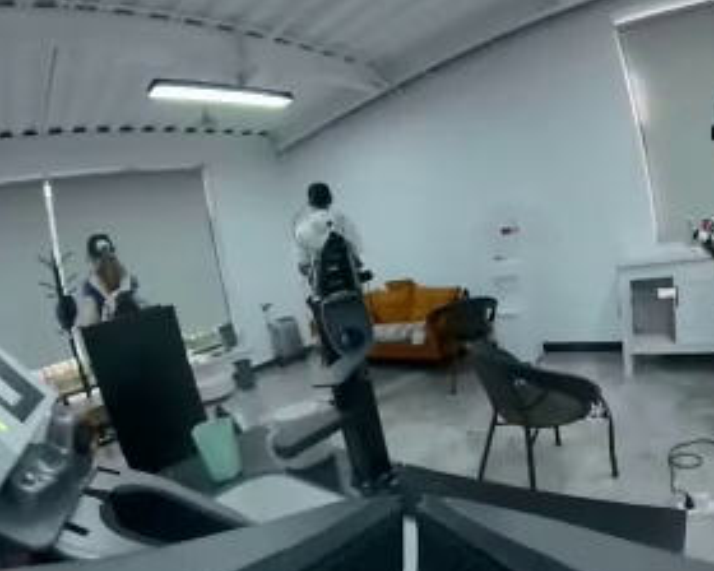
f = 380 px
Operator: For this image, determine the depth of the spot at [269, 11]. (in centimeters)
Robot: 240.6
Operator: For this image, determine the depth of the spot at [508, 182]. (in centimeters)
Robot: 302.0
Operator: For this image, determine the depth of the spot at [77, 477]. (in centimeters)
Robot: 15.3
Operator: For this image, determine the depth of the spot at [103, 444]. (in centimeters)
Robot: 307.1
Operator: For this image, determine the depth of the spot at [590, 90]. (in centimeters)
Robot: 243.4
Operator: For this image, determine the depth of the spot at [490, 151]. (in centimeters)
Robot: 308.2
